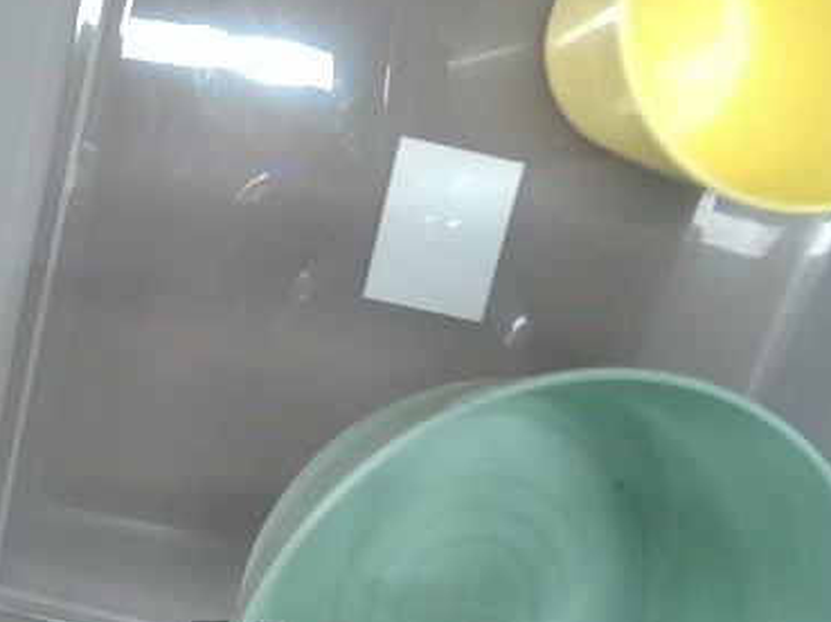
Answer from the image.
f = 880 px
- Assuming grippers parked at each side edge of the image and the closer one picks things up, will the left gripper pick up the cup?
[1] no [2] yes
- 1
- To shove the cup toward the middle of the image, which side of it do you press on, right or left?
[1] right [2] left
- 1
